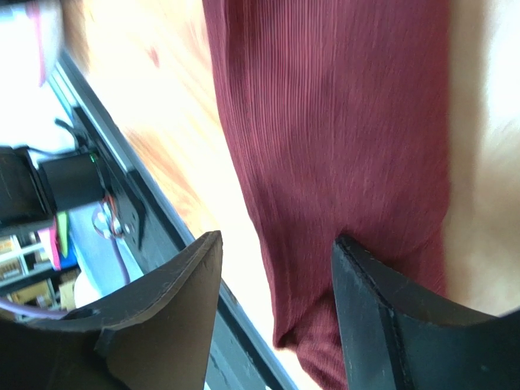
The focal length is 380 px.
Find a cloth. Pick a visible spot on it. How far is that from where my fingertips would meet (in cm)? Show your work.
Where the fingertips would meet: at (275, 239), depth ≈ 14.9 cm
Cloth: at (330, 51), depth ≈ 11.9 cm
Ahead = object depth - fingertip depth = 11.9 - 14.9 = -3.0 cm
Right of the fingertips ≈ 1.7 cm
Down from the fingertips ≈ -6.2 cm
Distance = √(ahead² + right² + down²) = √((-3.0)² + 1.7² + (-6.2)²) = 7.1 cm
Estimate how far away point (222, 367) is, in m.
0.34
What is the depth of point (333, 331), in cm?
15.9
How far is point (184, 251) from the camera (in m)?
0.12
